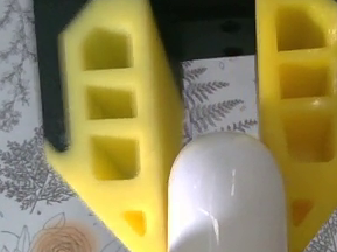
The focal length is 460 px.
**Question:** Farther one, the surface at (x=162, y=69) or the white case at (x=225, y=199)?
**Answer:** The surface at (x=162, y=69) sits farther back.

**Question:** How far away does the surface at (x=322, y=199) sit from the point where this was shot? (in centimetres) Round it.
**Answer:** Around 9 cm.

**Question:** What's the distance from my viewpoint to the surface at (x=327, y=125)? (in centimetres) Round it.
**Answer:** About 9 cm from the camera.

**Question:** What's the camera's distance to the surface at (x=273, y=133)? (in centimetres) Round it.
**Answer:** That's 9 cm.

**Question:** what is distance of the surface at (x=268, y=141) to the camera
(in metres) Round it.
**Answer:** The camera is 0.09 m from the surface at (x=268, y=141).

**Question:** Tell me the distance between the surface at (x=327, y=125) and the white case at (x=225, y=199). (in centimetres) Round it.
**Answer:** My estimate is 3 cm.

